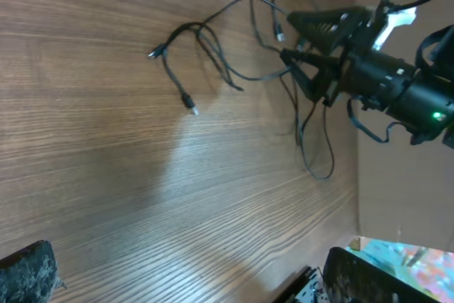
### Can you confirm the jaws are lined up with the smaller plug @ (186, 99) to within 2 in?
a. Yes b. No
a

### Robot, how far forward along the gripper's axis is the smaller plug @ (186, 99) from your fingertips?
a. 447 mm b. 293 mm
b

